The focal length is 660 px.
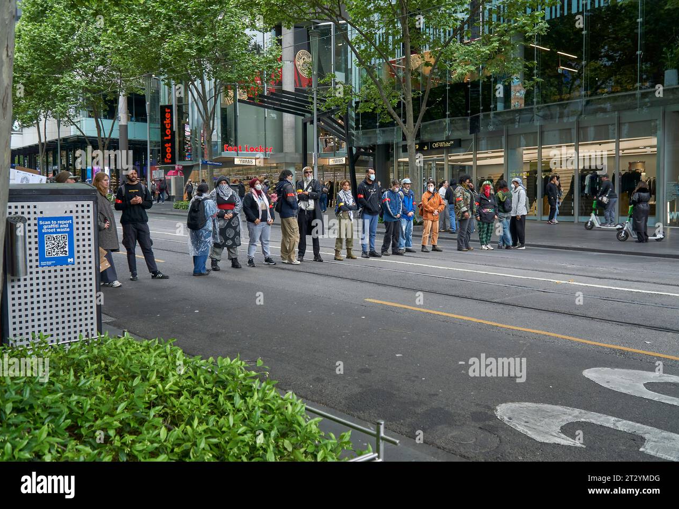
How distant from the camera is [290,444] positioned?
3.39m

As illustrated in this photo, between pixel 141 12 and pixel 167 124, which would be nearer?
pixel 141 12

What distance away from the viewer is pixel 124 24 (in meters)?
32.6

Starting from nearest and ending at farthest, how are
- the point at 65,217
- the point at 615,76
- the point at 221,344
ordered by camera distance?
the point at 65,217, the point at 221,344, the point at 615,76

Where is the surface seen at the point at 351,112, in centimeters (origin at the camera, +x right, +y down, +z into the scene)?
(68, -829, 3834)

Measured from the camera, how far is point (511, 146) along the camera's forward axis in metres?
32.0

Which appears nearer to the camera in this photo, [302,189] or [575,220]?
[302,189]

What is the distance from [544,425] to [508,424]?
0.25 meters

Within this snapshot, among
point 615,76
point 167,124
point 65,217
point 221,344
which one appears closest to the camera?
point 65,217

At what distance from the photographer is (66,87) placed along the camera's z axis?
134 ft

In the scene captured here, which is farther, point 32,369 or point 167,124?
point 167,124

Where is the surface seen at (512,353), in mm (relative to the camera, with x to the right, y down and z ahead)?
(1769, 1015, 6705)

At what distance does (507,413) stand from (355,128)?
35.7m

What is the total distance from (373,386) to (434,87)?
30.6 m

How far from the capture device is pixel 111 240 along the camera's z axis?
10.8 m

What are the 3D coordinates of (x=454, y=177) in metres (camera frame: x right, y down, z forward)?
(6.14, -4.14, 35.02)

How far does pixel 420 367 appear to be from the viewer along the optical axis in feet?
20.6

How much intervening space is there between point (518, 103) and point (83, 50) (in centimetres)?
2723

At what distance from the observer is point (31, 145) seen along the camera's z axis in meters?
78.0

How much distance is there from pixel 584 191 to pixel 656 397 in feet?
81.8

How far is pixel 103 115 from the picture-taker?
233 ft

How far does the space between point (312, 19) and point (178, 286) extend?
50.6 feet

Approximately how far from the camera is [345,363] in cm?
646
